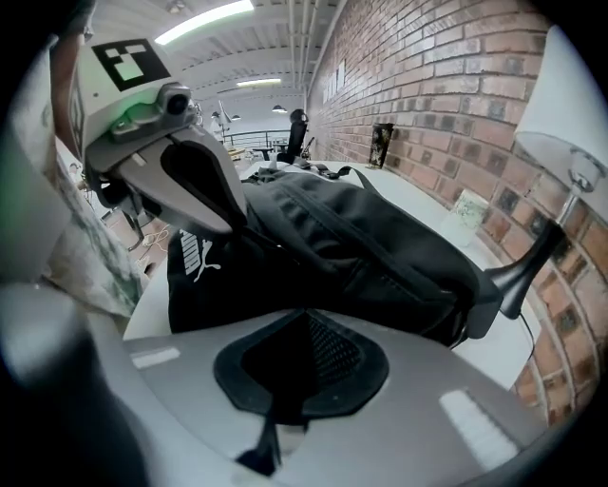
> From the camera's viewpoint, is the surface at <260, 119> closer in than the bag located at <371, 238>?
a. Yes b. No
b. No
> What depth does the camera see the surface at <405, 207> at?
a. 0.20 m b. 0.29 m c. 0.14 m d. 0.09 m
b. 0.29 m
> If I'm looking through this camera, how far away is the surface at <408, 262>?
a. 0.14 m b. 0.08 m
b. 0.08 m
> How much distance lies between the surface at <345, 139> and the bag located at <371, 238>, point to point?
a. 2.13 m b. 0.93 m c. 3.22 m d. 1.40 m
d. 1.40 m
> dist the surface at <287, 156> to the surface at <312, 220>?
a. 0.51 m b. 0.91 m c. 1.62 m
a. 0.51 m
